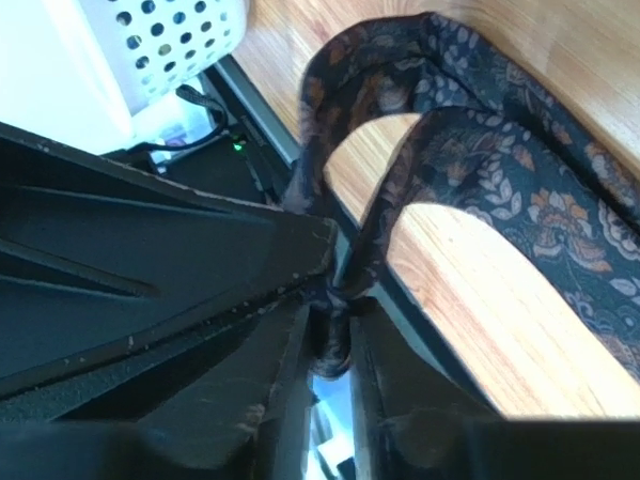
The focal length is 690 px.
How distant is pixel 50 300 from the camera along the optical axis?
128 mm

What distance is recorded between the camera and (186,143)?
51.1 cm

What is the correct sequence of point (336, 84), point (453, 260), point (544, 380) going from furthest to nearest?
point (453, 260) > point (544, 380) > point (336, 84)

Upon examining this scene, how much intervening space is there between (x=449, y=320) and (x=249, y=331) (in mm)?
205

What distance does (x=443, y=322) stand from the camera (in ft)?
1.056

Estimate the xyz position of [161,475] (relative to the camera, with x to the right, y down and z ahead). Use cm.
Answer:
(-1.0, 1.5, 4.3)

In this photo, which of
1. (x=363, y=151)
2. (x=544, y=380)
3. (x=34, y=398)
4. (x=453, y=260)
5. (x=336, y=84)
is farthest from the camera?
(x=363, y=151)

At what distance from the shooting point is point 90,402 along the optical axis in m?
0.119

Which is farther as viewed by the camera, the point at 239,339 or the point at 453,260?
the point at 453,260

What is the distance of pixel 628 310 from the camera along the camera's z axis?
16.0cm

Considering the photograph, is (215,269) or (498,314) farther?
(498,314)

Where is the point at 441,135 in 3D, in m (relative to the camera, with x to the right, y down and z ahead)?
(0.033, -0.028, 0.184)

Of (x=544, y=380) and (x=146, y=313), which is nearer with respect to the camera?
(x=146, y=313)

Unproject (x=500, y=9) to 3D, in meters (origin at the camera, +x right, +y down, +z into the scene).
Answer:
(0.045, -0.058, 0.170)

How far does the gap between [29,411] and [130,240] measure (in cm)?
3.7

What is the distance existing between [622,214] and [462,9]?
7.1 centimetres

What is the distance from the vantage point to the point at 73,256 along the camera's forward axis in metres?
0.134

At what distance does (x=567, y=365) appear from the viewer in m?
0.229

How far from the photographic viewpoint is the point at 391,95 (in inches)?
8.00

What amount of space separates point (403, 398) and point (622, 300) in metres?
0.099

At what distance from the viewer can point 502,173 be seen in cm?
18.3

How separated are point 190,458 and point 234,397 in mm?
45
